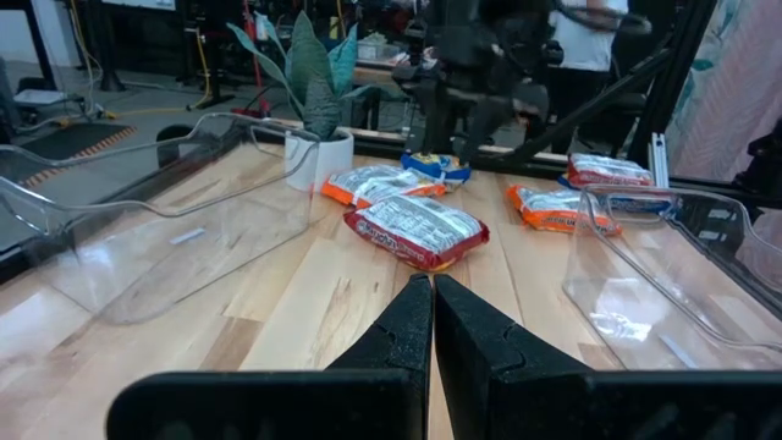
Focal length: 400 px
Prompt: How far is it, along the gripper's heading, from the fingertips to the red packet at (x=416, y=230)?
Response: Around 31.2 centimeters.

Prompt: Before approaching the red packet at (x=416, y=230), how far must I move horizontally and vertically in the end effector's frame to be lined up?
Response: Right 1.2 centimeters, down 10.1 centimeters.

